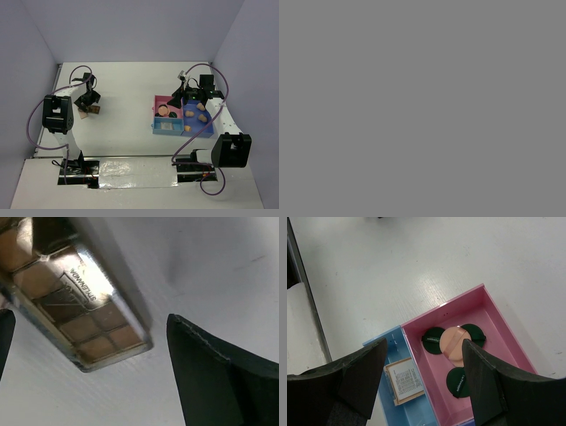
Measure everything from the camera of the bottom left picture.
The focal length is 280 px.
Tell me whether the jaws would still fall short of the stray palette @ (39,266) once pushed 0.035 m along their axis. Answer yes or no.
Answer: No.
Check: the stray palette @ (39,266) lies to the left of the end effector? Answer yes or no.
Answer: Yes.
